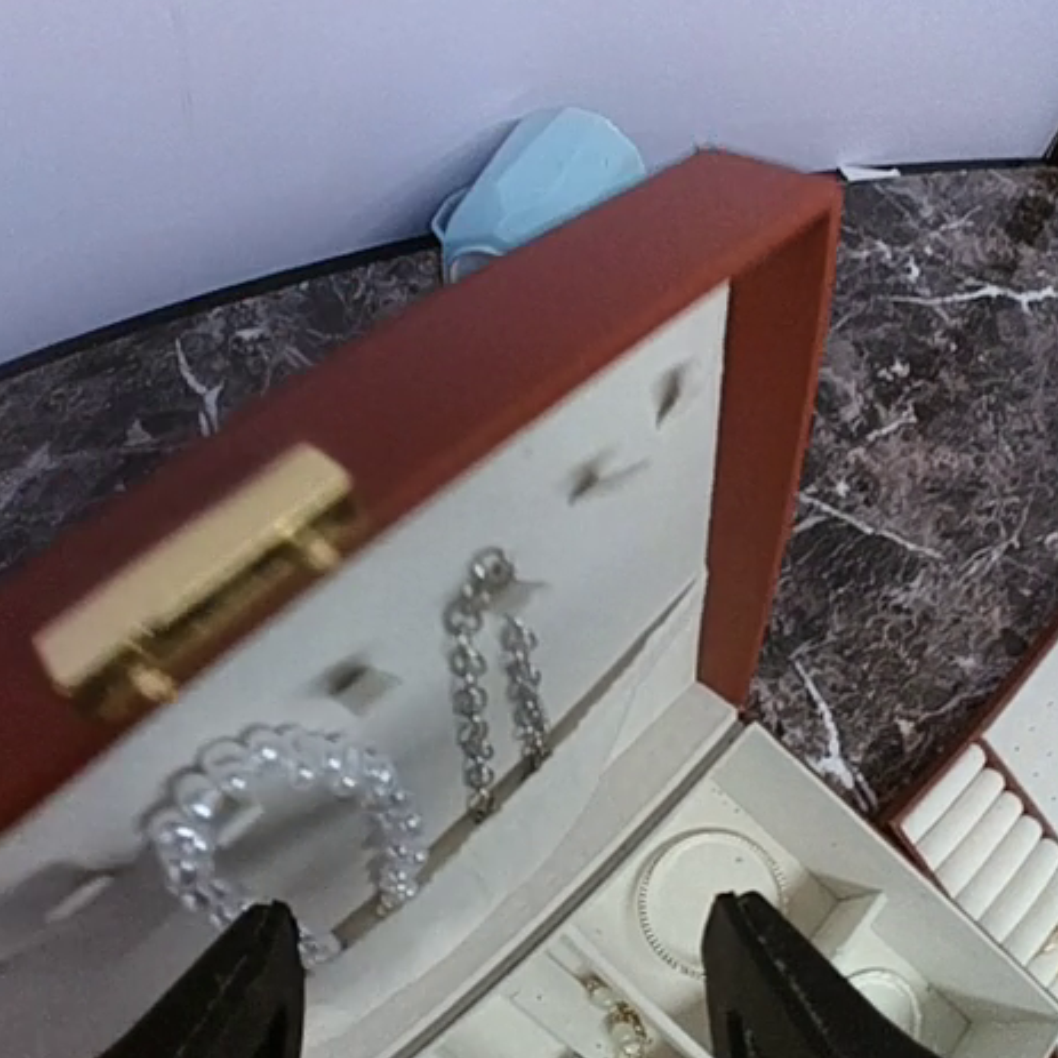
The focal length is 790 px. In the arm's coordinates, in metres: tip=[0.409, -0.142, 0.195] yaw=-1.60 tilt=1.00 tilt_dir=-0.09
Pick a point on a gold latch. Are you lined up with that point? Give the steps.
Gold latch: at (119, 652)
Where the gripper would land, going straight down: (467, 959)
Offset right in the picture ≈ -0.037 m
Offset up in the picture ≈ 0.020 m
Picture right, in the arm's axes = (cos(yaw), sin(yaw)) = (cos(-1.60), sin(-1.60)) = (-0.029, -1.000)
Picture up, in the arm's axes = (-sin(yaw), cos(yaw)) = (1.000, -0.029)
Move = offset right × picture right + offset up × picture up = -0.037 × (-0.029, -1.000) + 0.020 × (1.000, -0.029) = (0.021, 0.036) m
Goal = tip + move = (0.409, -0.142) + (0.021, 0.036) = (0.430, -0.106) m
Distance to move = √(0.021² + 0.036²) = 0.042 m
Lined up (within 0.02 m)? 0.042 ≥ 0.02, so no
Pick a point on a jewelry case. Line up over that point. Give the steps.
Jewelry case: at (398, 668)
Where the gripper would land, going straight down: (467, 959)
Offset right in the picture ≈ -0.015 m
Offset up in the picture ≈ 0.042 m
Picture right, in the arm's axes = (cos(yaw), sin(yaw)) = (cos(-1.60), sin(-1.60)) = (-0.029, -1.000)
Picture up, in the arm's axes = (-sin(yaw), cos(yaw)) = (1.000, -0.029)
Move = offset right × picture right + offset up × picture up = -0.015 × (-0.029, -1.000) + 0.042 × (1.000, -0.029) = (0.042, 0.014) m
Goal = tip + move = (0.409, -0.142) + (0.042, 0.014) = (0.451, -0.128) m
Distance to move = √(0.042² + 0.014²) = 0.044 m
Lined up before the move (within 0.02 m)? 0.044 ≥ 0.02, so no
